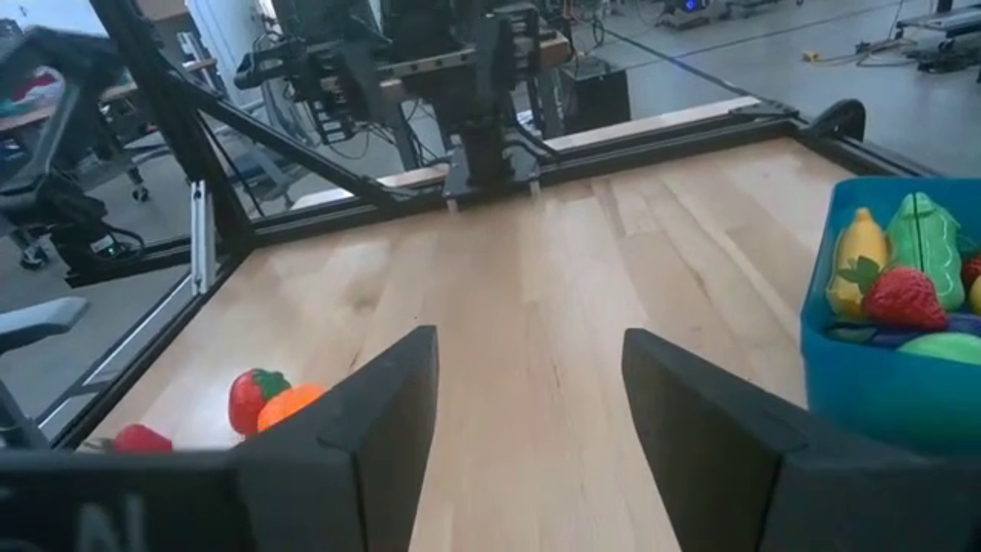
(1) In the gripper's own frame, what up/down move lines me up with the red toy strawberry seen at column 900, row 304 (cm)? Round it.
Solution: down by 5 cm
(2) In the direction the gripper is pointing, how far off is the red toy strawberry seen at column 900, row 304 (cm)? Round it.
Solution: 15 cm
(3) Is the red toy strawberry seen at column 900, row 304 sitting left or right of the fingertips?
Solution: right
